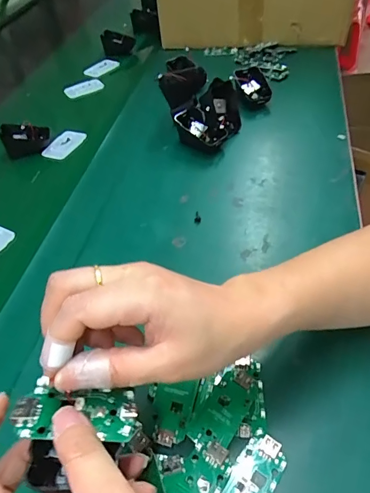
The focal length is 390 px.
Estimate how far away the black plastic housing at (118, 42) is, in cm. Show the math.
Edges: (101, 41), (135, 41)
True size ≈ 7.3 cm
Apparent size = 135 - 101 = 34 px
Distance = focal length · true size / apparent size = 390 · 7.3 / 34 = 83.7 cm
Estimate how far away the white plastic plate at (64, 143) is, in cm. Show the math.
Edges: (41, 155), (86, 134)
True size ≈ 7.6 cm
Apparent size = √((86 - 41)² + (155 - 134)²) = 50 px
Distance = focal length · true size / apparent size = 390 · 7.6 / 50 = 59.3 cm
